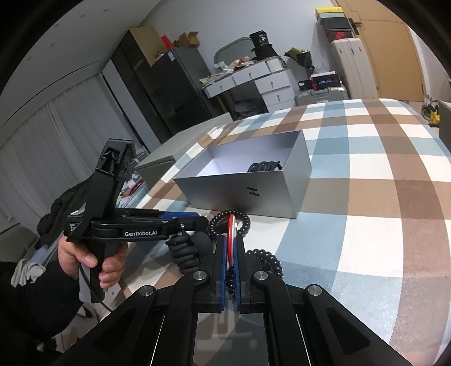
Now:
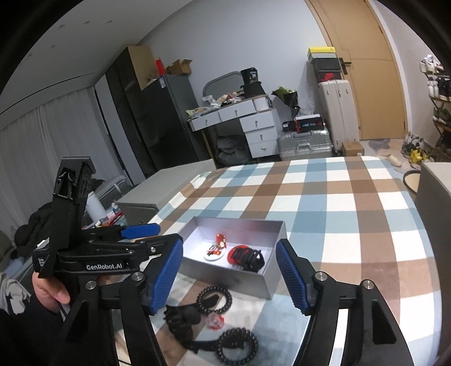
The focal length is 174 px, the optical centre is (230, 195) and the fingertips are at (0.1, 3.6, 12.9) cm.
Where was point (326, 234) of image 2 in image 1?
[350, 154]
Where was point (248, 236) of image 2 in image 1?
[265, 155]
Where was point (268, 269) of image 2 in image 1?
[288, 169]
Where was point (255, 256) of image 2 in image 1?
[274, 167]
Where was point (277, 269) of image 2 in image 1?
[301, 182]
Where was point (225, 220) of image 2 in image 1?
[240, 145]
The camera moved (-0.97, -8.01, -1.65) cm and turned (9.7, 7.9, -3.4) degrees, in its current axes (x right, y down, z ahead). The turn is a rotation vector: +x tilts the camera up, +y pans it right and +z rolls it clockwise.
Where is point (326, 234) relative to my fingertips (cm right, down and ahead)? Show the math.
Same point in image 1: (350, 154)
Lens distortion: too large to triangulate
Estimated depth ~ 26.0 cm
Right of the camera ~ 16.4 cm
Down from the camera ~ 6.7 cm
Offset = (right, down, depth) - fingertips = (16.4, 6.7, 26.0) - (0.1, 3.6, 12.9) = (16.3, 3.1, 13.1) cm
Between the fingers? no
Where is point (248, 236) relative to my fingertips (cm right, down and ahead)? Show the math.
Same point in image 1: (265, 155)
Lens distortion: small
Corrected for the turn = (265, 155) rotated by (-9.7, -7.9, 3.4) degrees = (241, 187)
Parallax in y = 187 - 236 = -49 px
Pixels from centre = 187 - 195 = -8 px
Depth = (focal length * move down - pixels from centre * move ahead) / parallax = (174 * (-8.01) - (-8) * (-1.65)) / (-49) = (-1393.74 - 13.2) / (-49) = -1406.94 / (-49) = 28.7 cm
Right of the camera ~ 3.0 cm
Down from the camera ~ 6.9 cm
Offset = (right, down, depth) - fingertips = (3.0, 6.9, 28.7) - (0.1, 3.6, 12.9) = (2.9, 3.3, 15.8) cm
Between the fingers? no
